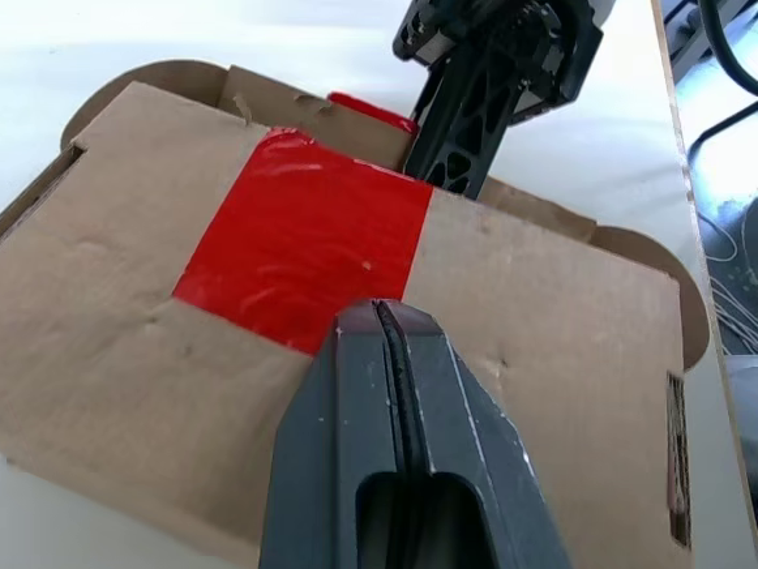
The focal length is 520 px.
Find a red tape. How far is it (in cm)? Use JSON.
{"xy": [302, 240], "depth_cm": 11.5}
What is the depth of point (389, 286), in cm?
11.3
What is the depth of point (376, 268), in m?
0.114
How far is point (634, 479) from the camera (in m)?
0.095
